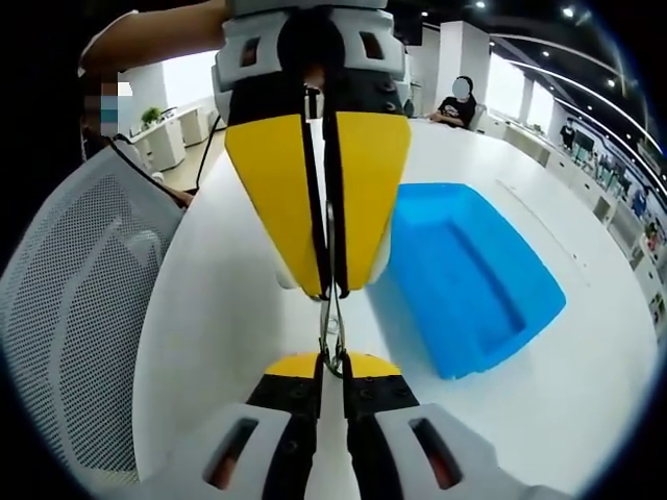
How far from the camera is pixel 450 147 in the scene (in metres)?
0.470

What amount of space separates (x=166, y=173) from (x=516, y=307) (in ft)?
11.379

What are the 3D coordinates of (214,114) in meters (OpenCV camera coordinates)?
(-2.281, -2.646, 3.073)

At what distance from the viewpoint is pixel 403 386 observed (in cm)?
7.1

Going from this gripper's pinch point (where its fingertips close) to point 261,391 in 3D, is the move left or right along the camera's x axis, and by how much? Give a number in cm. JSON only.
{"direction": "left", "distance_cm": 3.1}

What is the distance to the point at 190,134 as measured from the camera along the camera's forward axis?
2.788 m

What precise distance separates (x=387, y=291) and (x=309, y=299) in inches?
2.49

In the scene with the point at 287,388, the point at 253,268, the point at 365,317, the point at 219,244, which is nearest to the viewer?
the point at 287,388

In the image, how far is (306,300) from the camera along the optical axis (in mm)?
169

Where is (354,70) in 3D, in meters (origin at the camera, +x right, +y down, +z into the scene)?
(0.006, -0.059, 0.052)

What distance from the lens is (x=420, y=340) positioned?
0.472 ft

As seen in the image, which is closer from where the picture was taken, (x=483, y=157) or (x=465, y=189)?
(x=465, y=189)

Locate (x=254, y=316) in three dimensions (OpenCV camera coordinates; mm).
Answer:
(-62, 47, 157)

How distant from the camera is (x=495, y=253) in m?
0.177

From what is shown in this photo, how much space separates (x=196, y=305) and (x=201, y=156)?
3258 millimetres

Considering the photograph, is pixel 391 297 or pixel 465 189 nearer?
pixel 391 297

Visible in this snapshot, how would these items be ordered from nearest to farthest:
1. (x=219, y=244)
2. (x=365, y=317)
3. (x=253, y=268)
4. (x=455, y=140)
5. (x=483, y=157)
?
(x=365, y=317), (x=253, y=268), (x=219, y=244), (x=483, y=157), (x=455, y=140)

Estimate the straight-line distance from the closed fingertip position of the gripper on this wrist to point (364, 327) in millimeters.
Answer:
33

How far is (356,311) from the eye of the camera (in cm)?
16.1

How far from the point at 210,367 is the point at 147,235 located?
0.621 ft

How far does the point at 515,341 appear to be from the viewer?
88mm

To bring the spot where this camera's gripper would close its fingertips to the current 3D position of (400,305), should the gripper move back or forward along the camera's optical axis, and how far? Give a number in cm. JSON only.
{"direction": "forward", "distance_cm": 4.0}

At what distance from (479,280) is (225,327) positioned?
0.742 ft

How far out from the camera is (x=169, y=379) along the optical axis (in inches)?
4.34

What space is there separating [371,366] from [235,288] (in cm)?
13.5

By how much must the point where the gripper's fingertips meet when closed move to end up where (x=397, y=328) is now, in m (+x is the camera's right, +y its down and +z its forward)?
(0.042, -0.007, 0.026)
